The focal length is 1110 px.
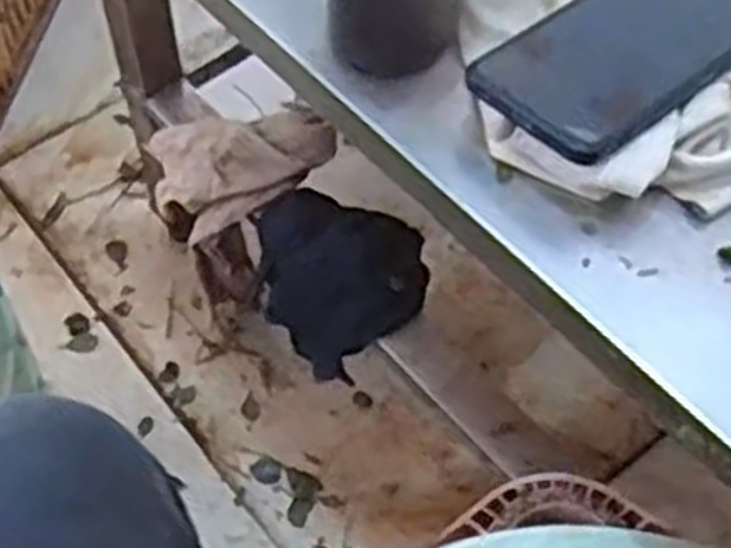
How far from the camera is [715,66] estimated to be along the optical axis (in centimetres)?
53.5

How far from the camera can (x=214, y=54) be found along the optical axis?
2.837ft

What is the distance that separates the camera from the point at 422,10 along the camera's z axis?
0.534 meters

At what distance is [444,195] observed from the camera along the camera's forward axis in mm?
526

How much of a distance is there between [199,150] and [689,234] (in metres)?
0.403

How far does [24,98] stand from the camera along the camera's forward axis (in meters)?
1.132

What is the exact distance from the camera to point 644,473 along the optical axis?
92.0 cm

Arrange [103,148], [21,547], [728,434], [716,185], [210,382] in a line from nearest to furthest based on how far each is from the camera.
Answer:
[21,547]
[728,434]
[716,185]
[210,382]
[103,148]

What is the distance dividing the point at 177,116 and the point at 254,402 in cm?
25.6

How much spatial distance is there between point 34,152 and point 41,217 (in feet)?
0.255

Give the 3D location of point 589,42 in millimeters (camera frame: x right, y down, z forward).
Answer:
(107, -111, 537)

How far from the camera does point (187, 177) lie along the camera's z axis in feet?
2.636

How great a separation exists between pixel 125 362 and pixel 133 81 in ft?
0.847

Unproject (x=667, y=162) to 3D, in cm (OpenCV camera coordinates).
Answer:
(13.5, -5.0, 50.5)

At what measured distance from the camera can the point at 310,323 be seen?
2.511 feet

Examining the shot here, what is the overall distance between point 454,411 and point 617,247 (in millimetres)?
241

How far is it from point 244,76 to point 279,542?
554 mm

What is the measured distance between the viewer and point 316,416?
94.4cm

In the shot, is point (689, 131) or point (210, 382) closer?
point (689, 131)

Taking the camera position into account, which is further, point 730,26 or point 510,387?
point 510,387

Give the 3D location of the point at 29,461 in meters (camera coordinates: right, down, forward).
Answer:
(-0.118, 0.066, 0.388)

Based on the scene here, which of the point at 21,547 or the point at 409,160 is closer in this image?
the point at 21,547

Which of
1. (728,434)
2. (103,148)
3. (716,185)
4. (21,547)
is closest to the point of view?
(21,547)
